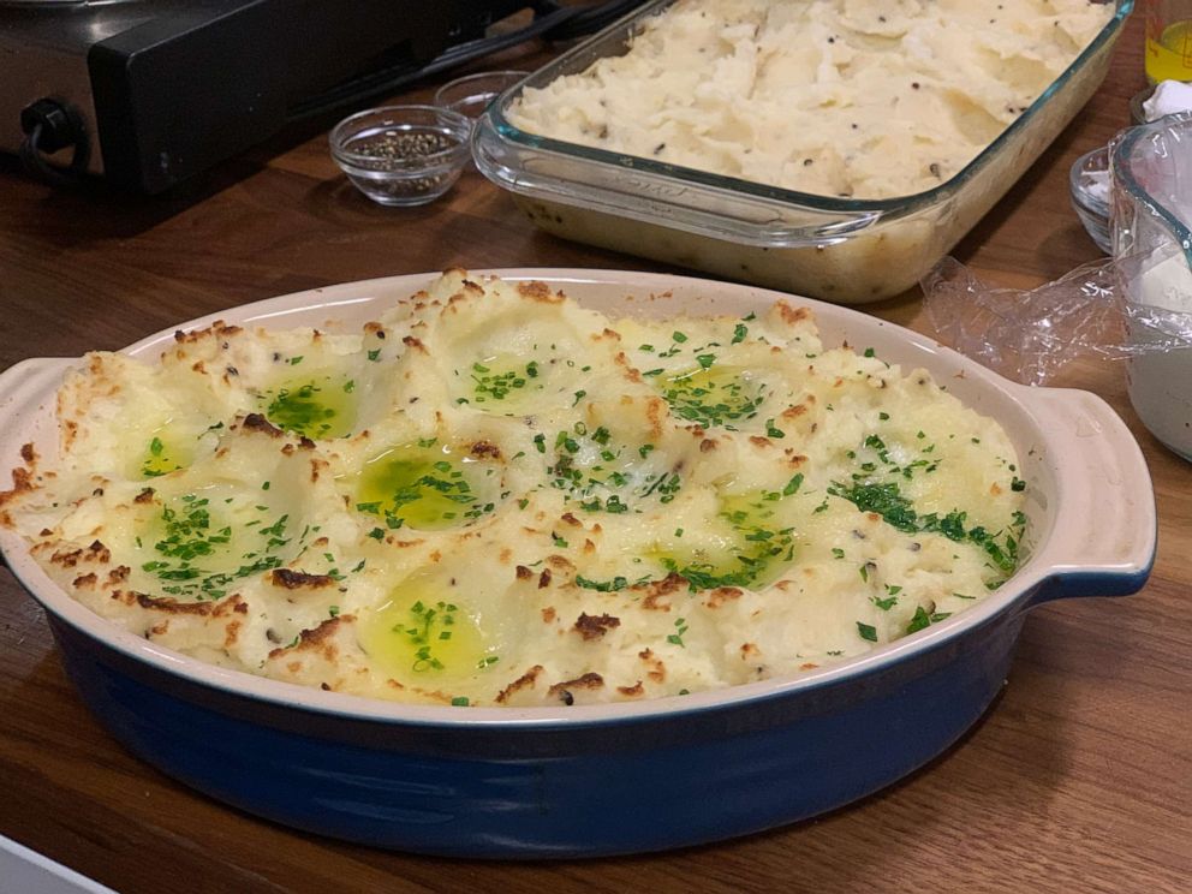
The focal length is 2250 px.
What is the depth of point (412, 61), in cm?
124.2
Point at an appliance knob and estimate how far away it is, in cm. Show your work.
Pixel: (53, 138)
Endpoints: (41, 99), (66, 185)
Apparent size = √((66 - 41)² + (185 - 99)²) = 90 px
Actual size ≈ 4.2 cm
Distance from the camera = focal length × actual size / apparent size = 2250 × 4.2 / 90 = 105.0 cm
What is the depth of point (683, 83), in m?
1.082
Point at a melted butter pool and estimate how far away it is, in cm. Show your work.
Pixel: (419, 488)
Endpoints: (356, 482), (492, 504)
Apparent size = √((492 - 356)² + (504 - 482)²) = 138 px
Actual size ≈ 4.8 cm
Distance from the camera = focal length × actual size / apparent size = 2250 × 4.8 / 138 = 78.3 cm
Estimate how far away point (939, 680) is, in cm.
70.1
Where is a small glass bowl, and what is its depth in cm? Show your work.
Pixel: (403, 152)
Endpoints: (332, 154), (470, 150)
Apparent size = √((470 - 332)² + (154 - 150)²) = 138 px
Actual size ≈ 7.0 cm
Distance from the camera = focal length × actual size / apparent size = 2250 × 7.0 / 138 = 114.1 cm
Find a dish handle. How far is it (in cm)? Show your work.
Pixel: (1095, 501)
Endpoints: (1085, 393), (1102, 595)
Apparent size = √((1102 - 1085)² + (595 - 393)²) = 203 px
Actual size ≈ 6.6 cm
Distance from the camera = focal length × actual size / apparent size = 2250 × 6.6 / 203 = 73.2 cm
